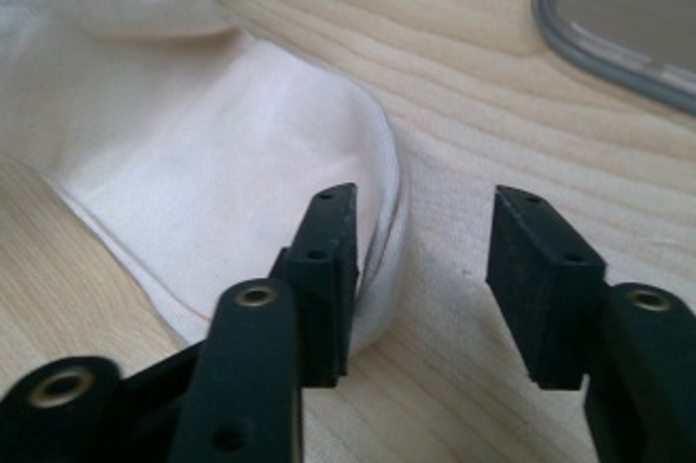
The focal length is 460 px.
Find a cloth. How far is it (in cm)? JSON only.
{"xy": [183, 128], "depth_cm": 14.3}
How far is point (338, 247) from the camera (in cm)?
7.5
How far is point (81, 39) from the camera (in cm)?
12.8
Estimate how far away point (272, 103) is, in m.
0.14
